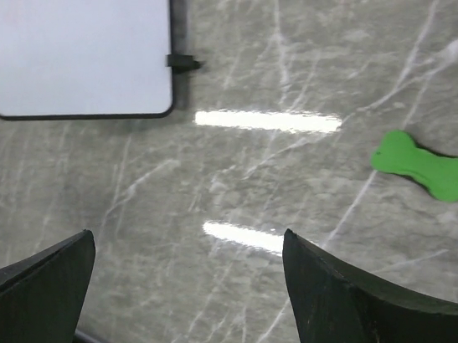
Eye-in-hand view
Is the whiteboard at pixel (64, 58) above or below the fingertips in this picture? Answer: The whiteboard at pixel (64, 58) appears above the fingertips in the picture.
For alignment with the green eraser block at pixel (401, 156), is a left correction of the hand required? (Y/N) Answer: N.
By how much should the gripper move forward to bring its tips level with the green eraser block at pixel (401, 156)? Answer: About 126 mm, forward only.
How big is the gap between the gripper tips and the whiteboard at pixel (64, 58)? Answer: Around 319 mm to the whiteboard at pixel (64, 58).
